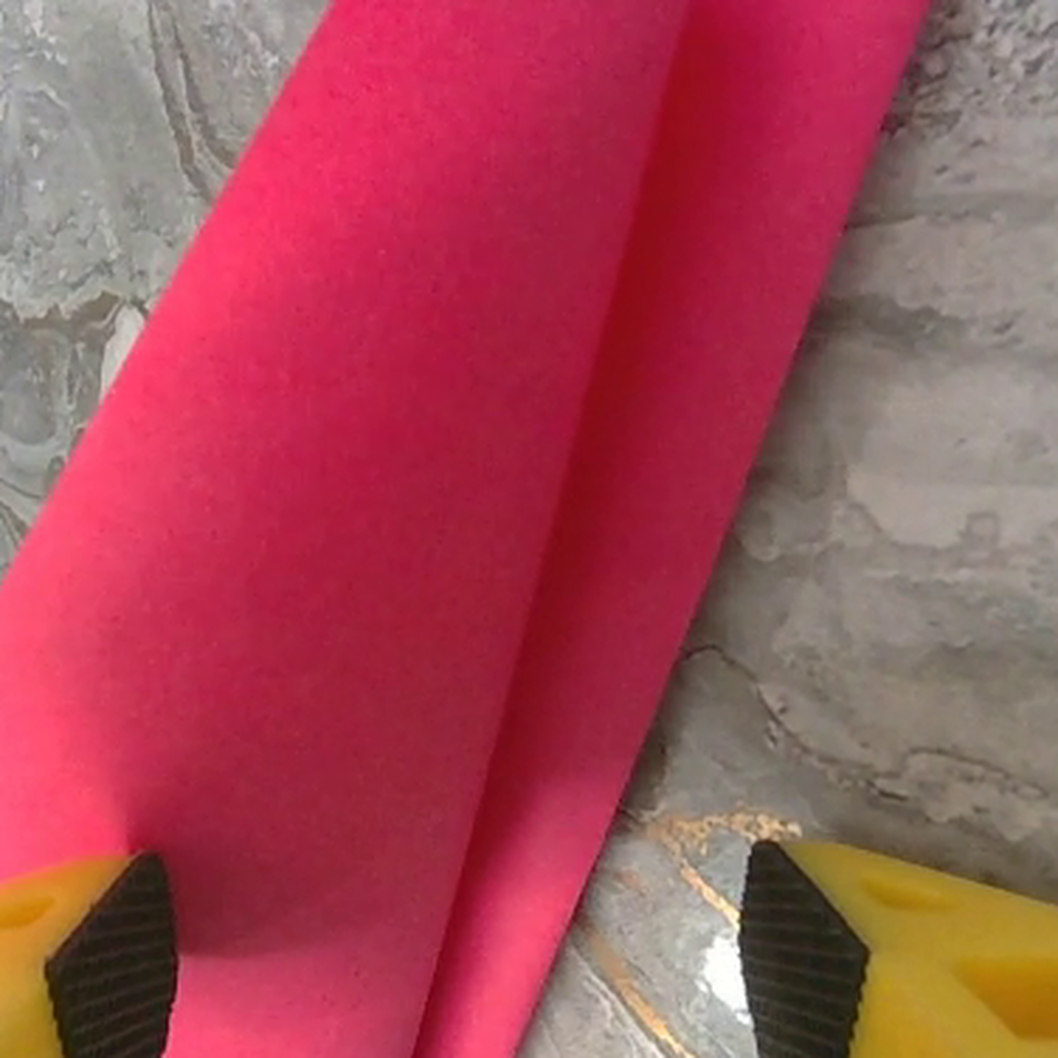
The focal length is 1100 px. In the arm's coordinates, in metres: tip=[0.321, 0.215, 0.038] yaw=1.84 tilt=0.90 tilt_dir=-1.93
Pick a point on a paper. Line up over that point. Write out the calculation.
Paper: at (324, 640)
Where the gripper would land: (571, 861)
Gap right in the picture ≈ 0.000 m
Gap up in the picture ≈ 0.023 m
Picture right, in the arm's axes = (cos(yaw), sin(yaw)) = (cos(1.84), sin(1.84)) = (-0.266, 0.964)
Picture up, in the arm's axes = (-sin(yaw), cos(yaw)) = (-0.964, -0.266)
Move = gap right * picture right + gap up * picture up = 0.000 * (-0.266, 0.964) + 0.023 * (-0.964, -0.266) = (-0.022, -0.006) m
Target = tip + move = (0.321, 0.215) + (-0.022, -0.006) = (0.299, 0.209) m
Distance to move = sqrt((-0.022)^2 + (-0.006)^2) = 0.023 m
Lined up to begin with (within 0.02 m)? 0.023 >= 0.02, so no
